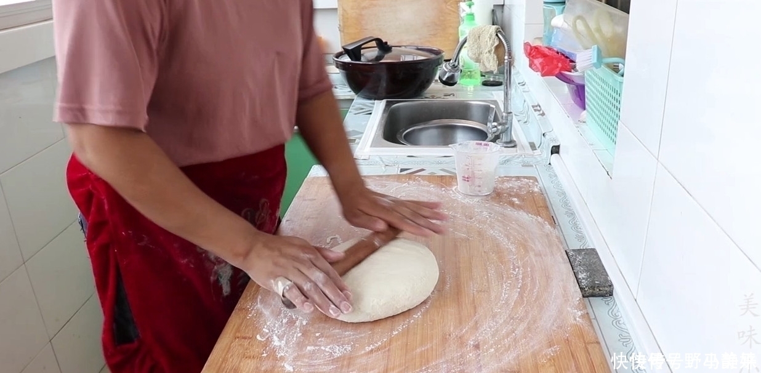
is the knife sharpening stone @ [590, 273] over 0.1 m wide nope
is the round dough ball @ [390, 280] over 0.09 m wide yep
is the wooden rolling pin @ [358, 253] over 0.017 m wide yep
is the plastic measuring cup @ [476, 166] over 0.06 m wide yep
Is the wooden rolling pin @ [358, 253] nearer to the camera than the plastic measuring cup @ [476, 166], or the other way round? the wooden rolling pin
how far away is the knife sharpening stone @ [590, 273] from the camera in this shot 1241 mm
